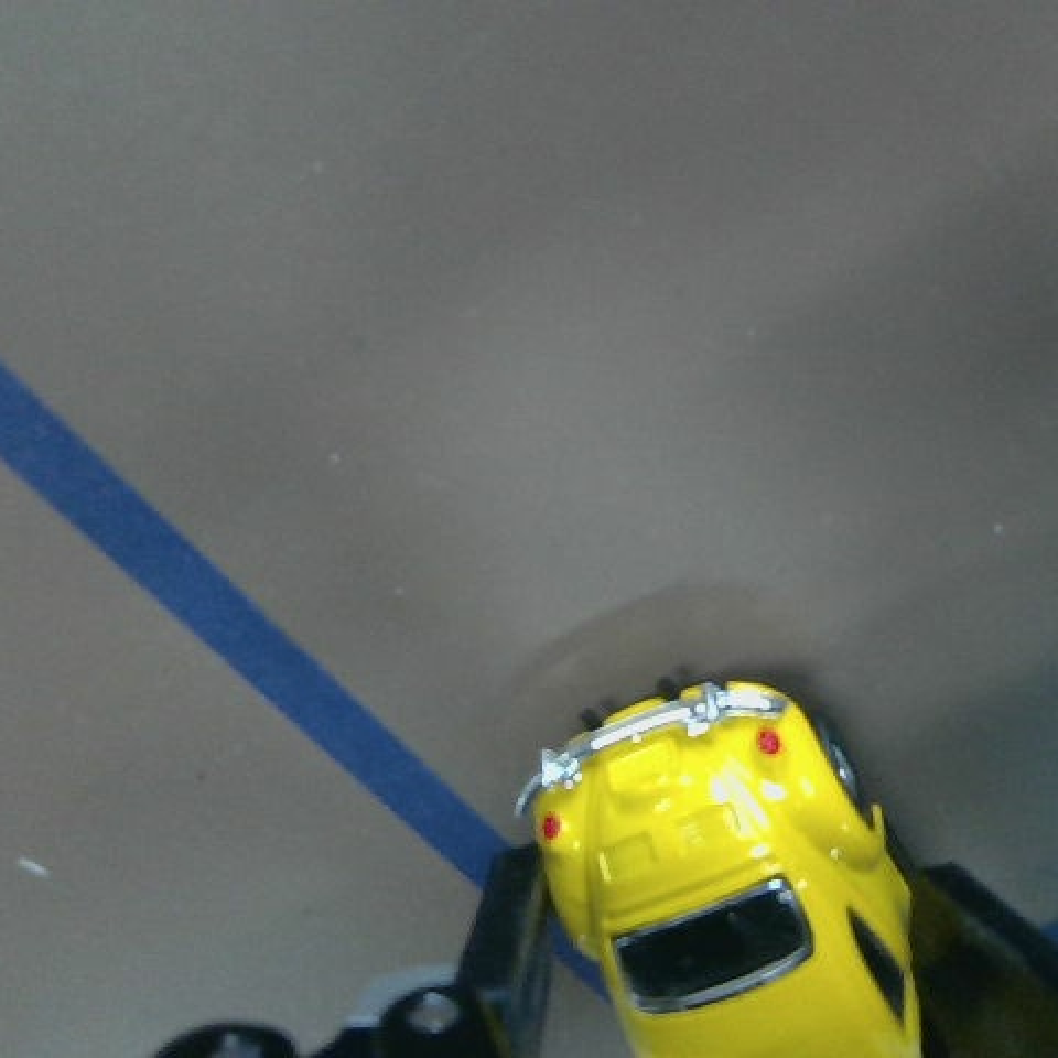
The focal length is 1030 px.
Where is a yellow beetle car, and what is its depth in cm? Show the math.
Location: (724, 876)
Edges: (582, 950), (884, 840)
Span in the image = sqrt((884 - 582)**2 + (950 - 840)**2) = 321 px
True span ~ 4.2 cm
Depth = focal length * true span / span in the image = 1030 * 4.2 / 321 = 13.5 cm
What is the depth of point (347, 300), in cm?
11.7
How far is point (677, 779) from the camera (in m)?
0.130
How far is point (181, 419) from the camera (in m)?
0.124
